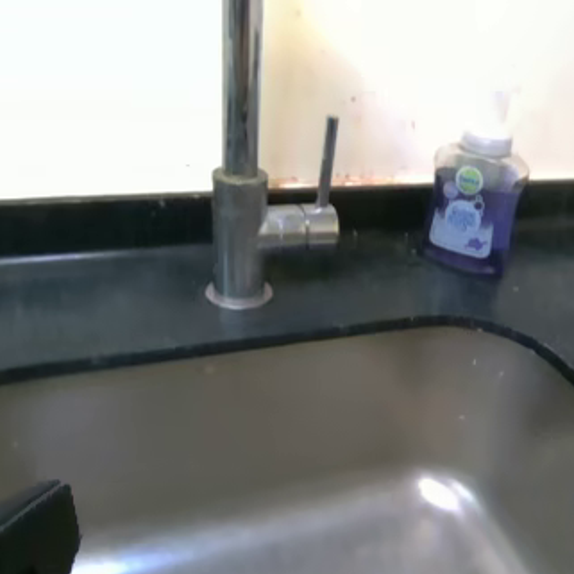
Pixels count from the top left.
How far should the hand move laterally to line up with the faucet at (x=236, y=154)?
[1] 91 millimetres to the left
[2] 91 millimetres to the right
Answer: 1
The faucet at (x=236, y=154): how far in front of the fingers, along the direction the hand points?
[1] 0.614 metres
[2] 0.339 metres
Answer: 2
